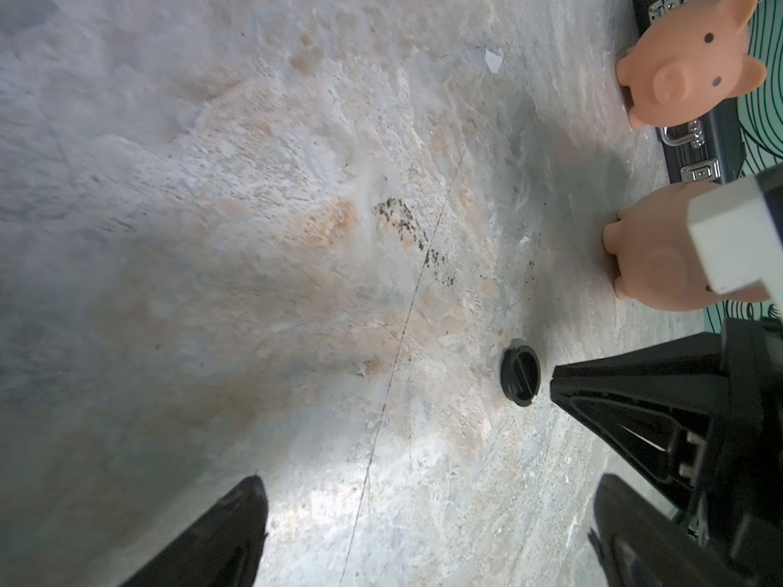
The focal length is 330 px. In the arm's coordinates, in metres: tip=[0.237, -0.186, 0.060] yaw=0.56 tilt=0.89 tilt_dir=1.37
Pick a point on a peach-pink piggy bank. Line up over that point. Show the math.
Peach-pink piggy bank: pixel (689, 66)
Where the gripper would land: (346, 443)
Gap right in the picture ≈ 0.310 m
Gap up in the picture ≈ 0.285 m
Picture right, in the arm's axes = (cos(yaw), sin(yaw)) = (cos(0.56), sin(0.56)) = (0.847, 0.531)
Picture up, in the arm's axes = (-sin(yaw), cos(yaw)) = (-0.531, 0.847)
Move = gap right * picture right + gap up * picture up = 0.310 * (0.847, 0.531) + 0.285 * (-0.531, 0.847) = (0.111, 0.406) m
Goal = tip + move = (0.237, -0.186) + (0.111, 0.406) = (0.348, 0.220) m
Distance to move = sqrt(0.111^2 + 0.406^2) = 0.421 m
Lined up already (within 0.02 m)? 0.421 >= 0.02, so no
